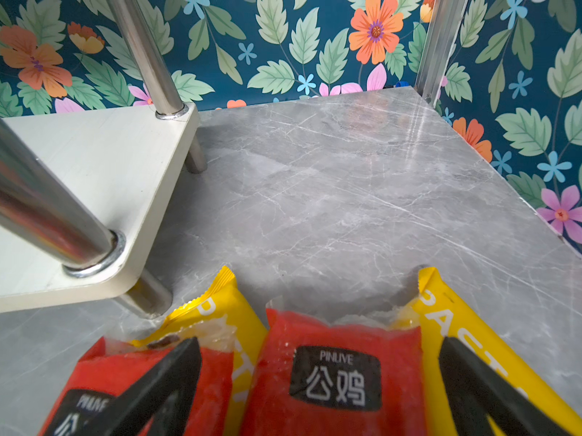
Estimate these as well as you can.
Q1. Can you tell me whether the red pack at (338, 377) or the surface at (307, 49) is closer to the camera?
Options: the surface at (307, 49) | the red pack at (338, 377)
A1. the red pack at (338, 377)

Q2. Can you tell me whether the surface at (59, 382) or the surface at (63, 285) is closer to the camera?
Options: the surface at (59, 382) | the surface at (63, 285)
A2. the surface at (63, 285)

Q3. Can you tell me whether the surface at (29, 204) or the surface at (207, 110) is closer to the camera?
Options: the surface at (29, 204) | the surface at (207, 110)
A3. the surface at (29, 204)

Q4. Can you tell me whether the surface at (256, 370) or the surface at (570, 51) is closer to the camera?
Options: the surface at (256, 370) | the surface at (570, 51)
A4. the surface at (256, 370)

